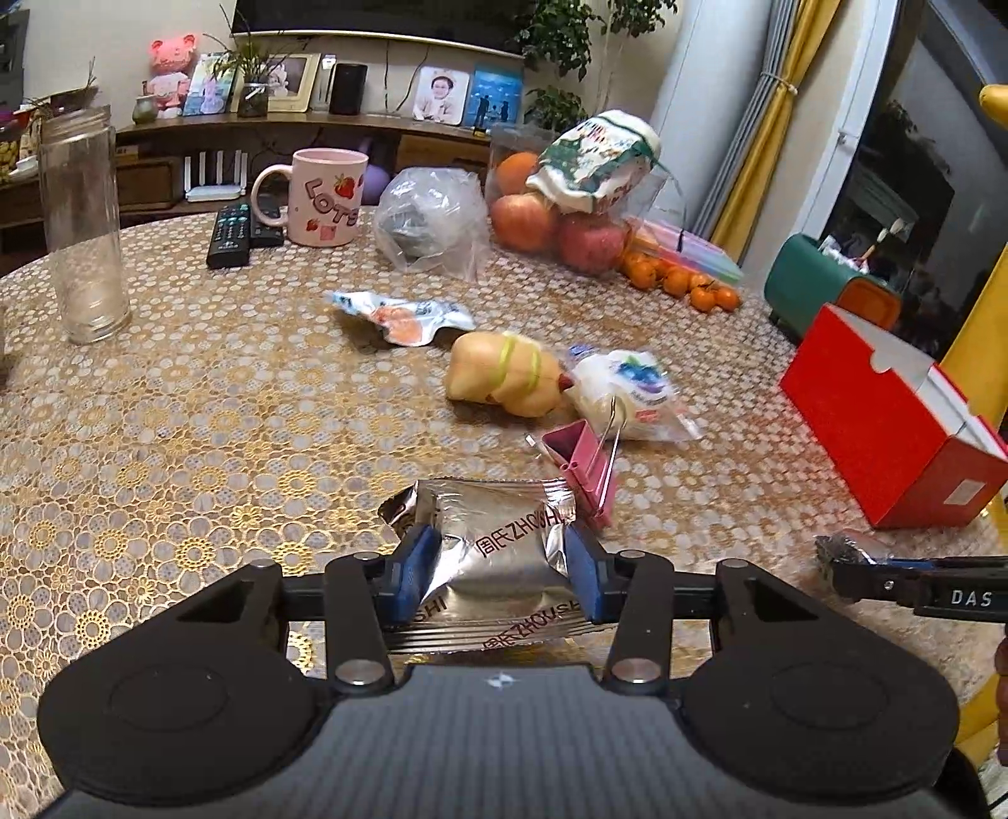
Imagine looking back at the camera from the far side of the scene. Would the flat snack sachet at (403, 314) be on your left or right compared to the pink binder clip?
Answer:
right
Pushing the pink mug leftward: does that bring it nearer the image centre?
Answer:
no
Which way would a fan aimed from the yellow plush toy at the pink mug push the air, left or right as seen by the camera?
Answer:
left
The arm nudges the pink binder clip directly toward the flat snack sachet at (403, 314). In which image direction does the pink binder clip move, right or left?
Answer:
left
